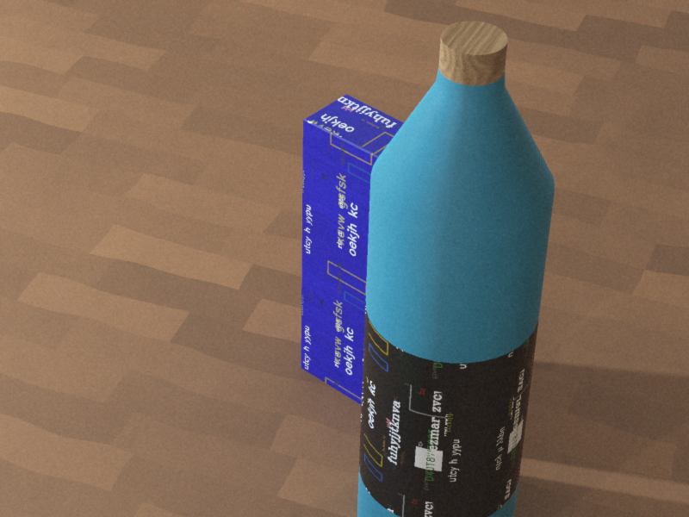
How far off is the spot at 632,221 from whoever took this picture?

Approximately 115.8 cm.

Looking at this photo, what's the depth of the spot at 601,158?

It's about 121.9 cm away.

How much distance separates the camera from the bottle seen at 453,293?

I'd say 77.7 cm.

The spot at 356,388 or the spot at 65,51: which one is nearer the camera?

Closer: the spot at 356,388

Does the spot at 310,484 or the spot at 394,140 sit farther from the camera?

the spot at 310,484

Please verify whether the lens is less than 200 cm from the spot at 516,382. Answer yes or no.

yes

